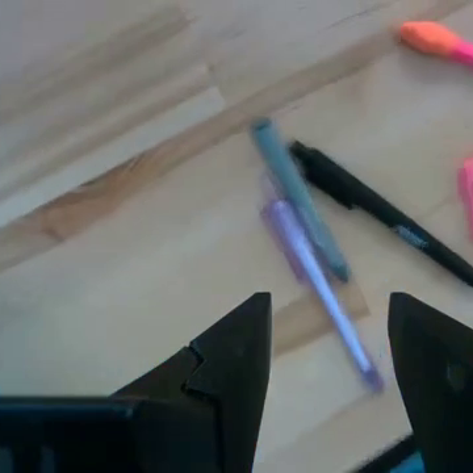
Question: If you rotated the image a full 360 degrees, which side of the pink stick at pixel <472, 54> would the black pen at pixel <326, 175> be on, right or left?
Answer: Left

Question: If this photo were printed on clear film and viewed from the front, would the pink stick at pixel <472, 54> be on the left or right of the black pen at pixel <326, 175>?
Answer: Right

